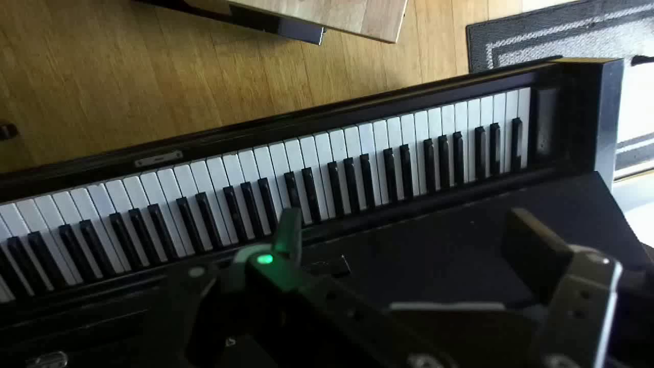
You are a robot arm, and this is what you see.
depth to the fallboard at x=434, y=250: 57.8 cm
extra depth of the spot at x=553, y=165 over the spot at x=625, y=298: 54.7 cm
the spot at x=83, y=159 observed depth: 56.4 cm
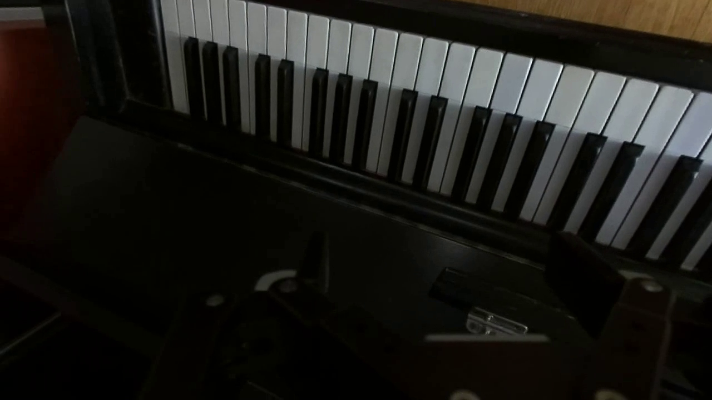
depth to the dark fallboard at x=222, y=189: 44.3 cm
extra depth of the spot at x=565, y=58 over the spot at x=543, y=354: 25.0 cm
the spot at x=507, y=179 observed depth: 38.6 cm
